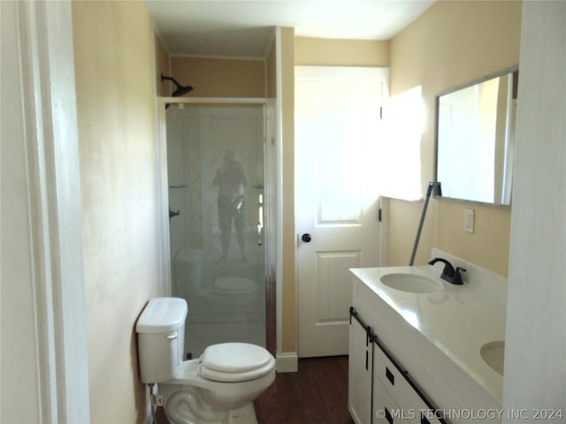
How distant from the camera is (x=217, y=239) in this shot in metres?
3.02

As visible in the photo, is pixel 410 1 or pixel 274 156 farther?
pixel 274 156

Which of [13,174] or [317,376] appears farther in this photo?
[317,376]

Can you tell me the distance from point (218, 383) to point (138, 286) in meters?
0.65

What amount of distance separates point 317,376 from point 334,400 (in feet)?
0.95

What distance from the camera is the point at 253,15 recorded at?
7.78 feet

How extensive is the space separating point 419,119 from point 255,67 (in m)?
1.59

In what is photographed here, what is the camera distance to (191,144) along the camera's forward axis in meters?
2.94

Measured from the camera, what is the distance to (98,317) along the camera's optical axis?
134 cm

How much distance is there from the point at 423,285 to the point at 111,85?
1.74 metres

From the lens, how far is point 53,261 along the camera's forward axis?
601mm

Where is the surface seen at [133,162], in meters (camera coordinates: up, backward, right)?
(0.25, -1.94, -0.75)

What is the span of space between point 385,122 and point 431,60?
67cm

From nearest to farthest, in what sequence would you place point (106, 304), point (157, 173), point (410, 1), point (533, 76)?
point (533, 76)
point (106, 304)
point (410, 1)
point (157, 173)

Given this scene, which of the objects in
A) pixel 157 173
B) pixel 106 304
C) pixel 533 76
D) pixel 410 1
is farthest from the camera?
pixel 157 173

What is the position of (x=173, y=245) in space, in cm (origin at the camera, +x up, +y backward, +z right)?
(-25, -285, -81)

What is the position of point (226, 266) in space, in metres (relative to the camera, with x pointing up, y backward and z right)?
(-0.43, -3.06, -0.45)

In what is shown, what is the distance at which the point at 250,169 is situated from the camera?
2.96 meters

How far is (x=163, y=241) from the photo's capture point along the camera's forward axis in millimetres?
2676

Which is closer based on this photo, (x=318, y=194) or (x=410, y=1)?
(x=410, y=1)

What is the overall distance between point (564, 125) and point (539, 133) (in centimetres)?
4

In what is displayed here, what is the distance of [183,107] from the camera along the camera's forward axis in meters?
2.82

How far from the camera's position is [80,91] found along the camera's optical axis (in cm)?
121
